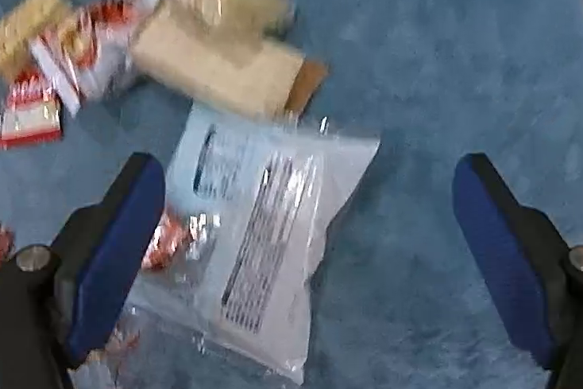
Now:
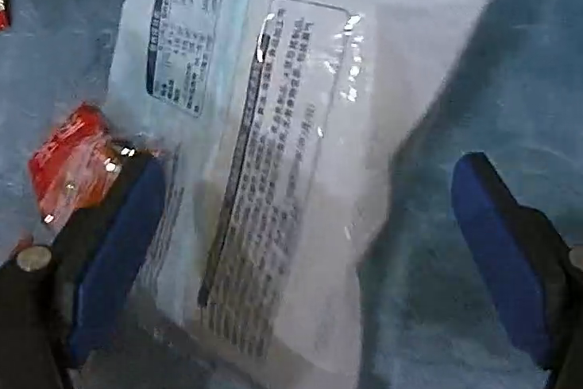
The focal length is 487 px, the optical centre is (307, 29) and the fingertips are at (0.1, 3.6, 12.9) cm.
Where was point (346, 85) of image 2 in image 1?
[309, 188]
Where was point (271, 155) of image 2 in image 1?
[269, 223]
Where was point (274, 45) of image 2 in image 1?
[274, 169]
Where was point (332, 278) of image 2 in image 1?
[297, 281]
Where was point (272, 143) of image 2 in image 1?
[271, 217]
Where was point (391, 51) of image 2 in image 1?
[329, 174]
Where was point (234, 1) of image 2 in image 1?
[253, 147]
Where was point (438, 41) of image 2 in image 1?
[351, 171]
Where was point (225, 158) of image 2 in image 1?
[244, 223]
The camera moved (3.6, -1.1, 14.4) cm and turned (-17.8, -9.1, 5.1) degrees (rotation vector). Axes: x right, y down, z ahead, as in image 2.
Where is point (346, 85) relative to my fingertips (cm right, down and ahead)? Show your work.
Match in image 1: (309, 188)
Lens distortion: too large to triangulate
Depth by eye ≈ 11.4 cm
Right of the camera = (x - centre x) × depth / focal length = (346 - 307) × 11.4 / 487 = 0.9 cm
Down from the camera = (y - centre y) × depth / focal length = (85 - 29) × 11.4 / 487 = 1.3 cm
Offset = (right, down, depth) - fingertips = (0.9, 1.3, 11.4) - (0.1, 3.6, 12.9) = (0.8, -2.3, -1.5) cm
Between the fingers? no
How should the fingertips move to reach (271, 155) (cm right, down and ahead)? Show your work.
Match in image 1: (269, 223)
Lens distortion: too large to triangulate
Depth by eye ≈ 12.2 cm
Right of the camera = (x - centre x) × depth / focal length = (271 - 307) × 12.2 / 487 = -0.9 cm
Down from the camera = (y - centre y) × depth / focal length = (155 - 29) × 12.2 / 487 = 3.2 cm
Offset = (right, down, depth) - fingertips = (-0.9, 3.2, 12.2) - (0.1, 3.6, 12.9) = (-1.0, -0.4, -0.7) cm
Between the fingers? yes
